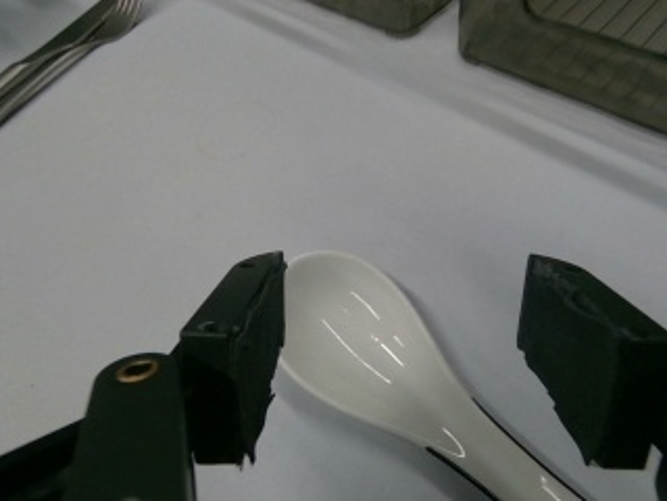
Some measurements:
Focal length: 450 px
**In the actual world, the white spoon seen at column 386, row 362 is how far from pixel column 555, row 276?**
0.060 meters.

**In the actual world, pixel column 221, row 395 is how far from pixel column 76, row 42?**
0.308 meters.

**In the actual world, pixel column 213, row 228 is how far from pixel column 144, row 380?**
0.131 meters.

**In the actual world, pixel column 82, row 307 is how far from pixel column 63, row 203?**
0.063 meters.

